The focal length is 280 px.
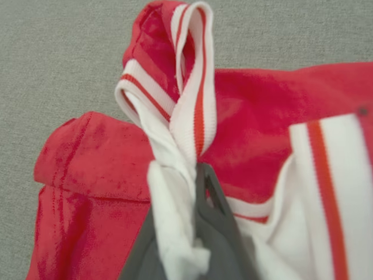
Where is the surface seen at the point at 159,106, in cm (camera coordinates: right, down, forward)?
(-1.1, -1.4, 11.8)

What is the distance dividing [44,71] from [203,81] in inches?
8.93

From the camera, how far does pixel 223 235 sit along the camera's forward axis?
0.072 m

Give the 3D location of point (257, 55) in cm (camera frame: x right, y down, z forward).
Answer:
(5.4, -6.4, 22.2)

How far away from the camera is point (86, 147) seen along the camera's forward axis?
0.590ft

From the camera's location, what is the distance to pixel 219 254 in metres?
0.068

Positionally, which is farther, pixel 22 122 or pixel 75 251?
pixel 22 122

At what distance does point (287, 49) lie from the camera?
218mm

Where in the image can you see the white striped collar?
(178, 134)

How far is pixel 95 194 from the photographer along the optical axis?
0.170 metres

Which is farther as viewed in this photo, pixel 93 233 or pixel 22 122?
pixel 22 122

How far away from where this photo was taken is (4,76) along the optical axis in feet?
0.955

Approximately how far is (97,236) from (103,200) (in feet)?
0.077

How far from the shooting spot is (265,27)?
234 mm

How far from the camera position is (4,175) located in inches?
9.17

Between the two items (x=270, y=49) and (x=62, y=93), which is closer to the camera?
(x=270, y=49)

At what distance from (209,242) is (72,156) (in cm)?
13.4

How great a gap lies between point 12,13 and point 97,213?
317mm
